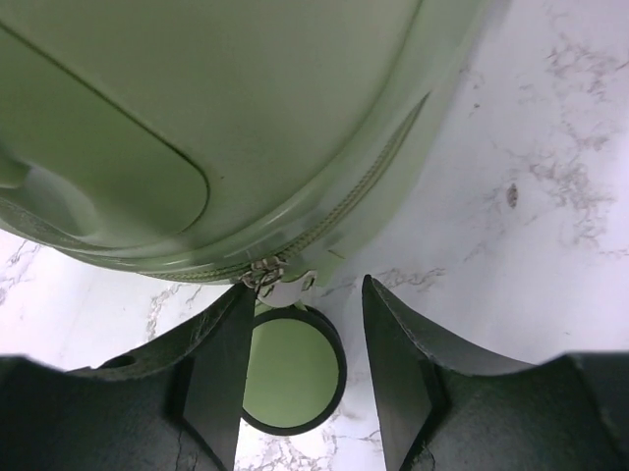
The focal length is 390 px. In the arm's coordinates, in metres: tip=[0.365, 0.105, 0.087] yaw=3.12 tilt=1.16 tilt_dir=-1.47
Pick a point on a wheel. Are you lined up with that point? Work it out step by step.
Wheel: at (291, 371)
Spot straight below the gripper: (344, 307)
Gap right in the image ≈ -0.014 m
Gap up in the image ≈ -0.031 m
Image right, in the arm's axes = (cos(yaw), sin(yaw)) = (cos(3.12), sin(3.12)) = (-1.000, 0.022)
Image up, in the arm's axes = (-sin(yaw), cos(yaw)) = (-0.022, -1.000)
Move = gap right · image right + gap up · image up = -0.014 · (-1.000, 0.022) + (-0.031) · (-0.022, -1.000) = (0.015, 0.031) m
Target = tip + move = (0.365, 0.105) + (0.015, 0.031) = (0.380, 0.136) m
Length of the move = √(0.015² + 0.031²) = 0.034 m
Lined up (within 0.02 m)? 0.034 ≥ 0.02, so no
